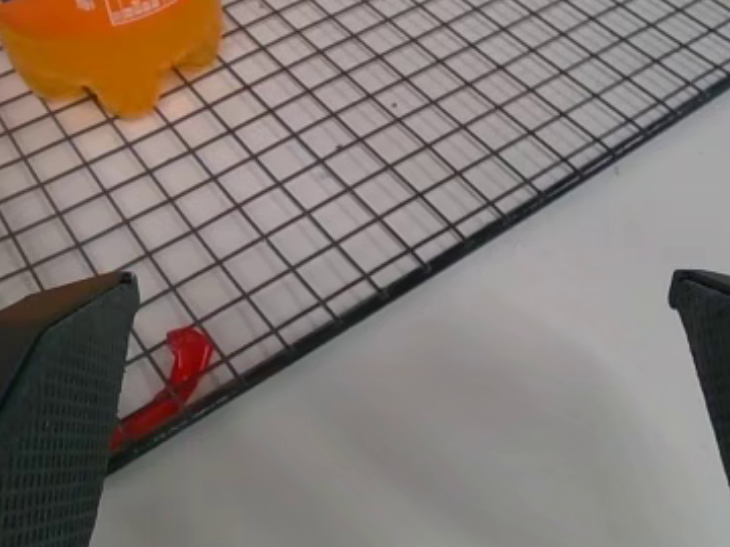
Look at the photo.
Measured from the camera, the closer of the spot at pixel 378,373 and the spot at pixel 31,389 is the spot at pixel 31,389.
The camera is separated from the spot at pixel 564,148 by 211 millimeters.
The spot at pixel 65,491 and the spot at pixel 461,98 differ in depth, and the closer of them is the spot at pixel 65,491.
